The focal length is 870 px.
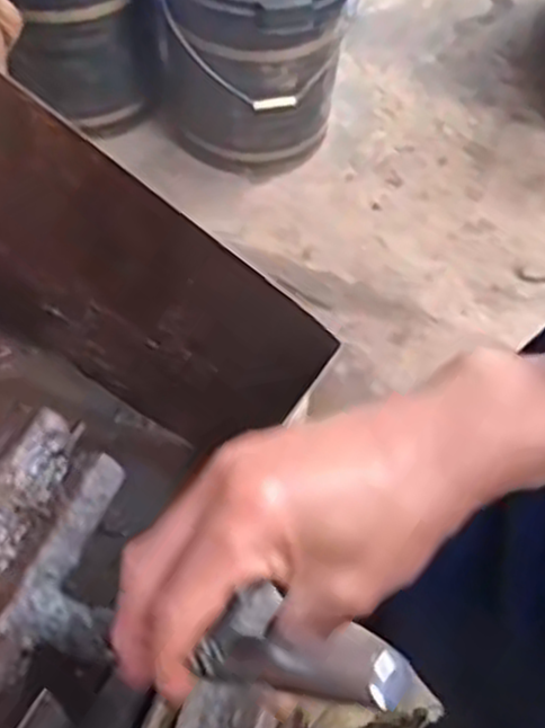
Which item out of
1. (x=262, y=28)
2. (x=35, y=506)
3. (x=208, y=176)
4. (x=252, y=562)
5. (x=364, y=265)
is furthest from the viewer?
(x=208, y=176)

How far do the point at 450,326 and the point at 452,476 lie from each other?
1331 millimetres

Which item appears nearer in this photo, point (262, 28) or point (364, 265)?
point (262, 28)

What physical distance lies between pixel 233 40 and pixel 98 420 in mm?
1180

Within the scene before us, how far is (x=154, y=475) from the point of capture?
0.594 metres

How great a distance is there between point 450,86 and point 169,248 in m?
1.814

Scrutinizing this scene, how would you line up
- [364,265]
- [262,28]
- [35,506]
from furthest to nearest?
1. [364,265]
2. [262,28]
3. [35,506]

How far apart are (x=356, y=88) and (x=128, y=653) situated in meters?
1.899

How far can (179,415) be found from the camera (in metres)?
0.585

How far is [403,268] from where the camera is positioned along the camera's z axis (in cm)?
173.1

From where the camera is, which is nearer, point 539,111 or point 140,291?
point 140,291

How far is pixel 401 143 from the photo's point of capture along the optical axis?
77.53 inches

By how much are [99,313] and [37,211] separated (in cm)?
7.1

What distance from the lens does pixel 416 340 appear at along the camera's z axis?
1586 mm

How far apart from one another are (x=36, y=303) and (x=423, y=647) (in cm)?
34.7

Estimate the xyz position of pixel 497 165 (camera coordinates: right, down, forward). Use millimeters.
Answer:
(486, -424, 1946)

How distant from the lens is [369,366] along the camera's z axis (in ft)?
5.149

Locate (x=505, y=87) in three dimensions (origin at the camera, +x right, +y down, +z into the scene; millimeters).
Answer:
(542, -636, 2115)

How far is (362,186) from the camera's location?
1.881 meters

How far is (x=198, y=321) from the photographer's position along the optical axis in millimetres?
506

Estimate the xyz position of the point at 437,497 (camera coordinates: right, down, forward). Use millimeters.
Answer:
(57, 46, 297)

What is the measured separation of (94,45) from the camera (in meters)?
1.756

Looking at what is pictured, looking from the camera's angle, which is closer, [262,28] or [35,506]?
[35,506]
